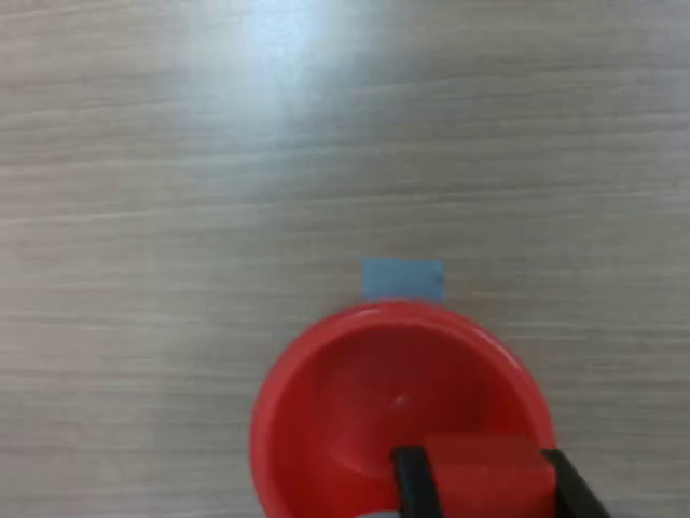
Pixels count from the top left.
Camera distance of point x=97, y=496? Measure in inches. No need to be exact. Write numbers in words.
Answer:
twelve inches
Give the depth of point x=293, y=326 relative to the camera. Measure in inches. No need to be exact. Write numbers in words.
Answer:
eleven inches
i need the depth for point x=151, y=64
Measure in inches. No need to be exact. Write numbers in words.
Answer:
eleven inches
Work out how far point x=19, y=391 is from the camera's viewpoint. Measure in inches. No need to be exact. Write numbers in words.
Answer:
eleven inches
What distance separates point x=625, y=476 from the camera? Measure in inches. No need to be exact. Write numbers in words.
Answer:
eleven inches
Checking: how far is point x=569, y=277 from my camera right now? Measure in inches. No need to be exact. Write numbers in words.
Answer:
eleven inches
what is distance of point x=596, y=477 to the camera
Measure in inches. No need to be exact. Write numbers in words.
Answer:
eleven inches
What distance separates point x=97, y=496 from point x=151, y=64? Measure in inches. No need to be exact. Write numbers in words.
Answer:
seven inches
